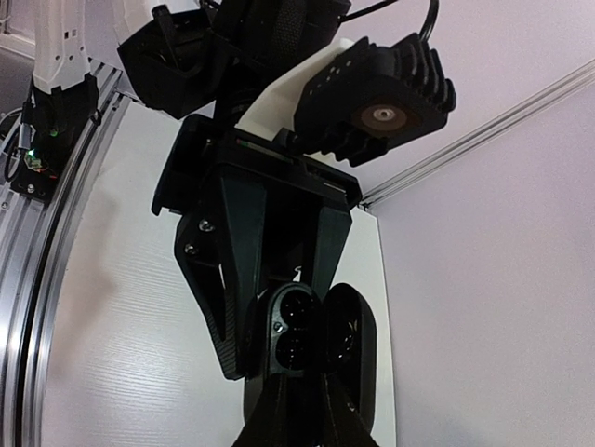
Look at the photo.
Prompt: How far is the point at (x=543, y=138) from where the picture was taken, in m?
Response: Its depth is about 0.549 metres.

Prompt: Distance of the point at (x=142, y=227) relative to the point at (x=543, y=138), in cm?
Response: Straight line: 82.2 centimetres.

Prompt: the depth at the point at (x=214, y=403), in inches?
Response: Looks like 16.0 inches.

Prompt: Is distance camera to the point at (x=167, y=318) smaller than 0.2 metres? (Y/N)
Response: N

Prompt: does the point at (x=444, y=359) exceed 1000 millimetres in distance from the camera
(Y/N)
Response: N

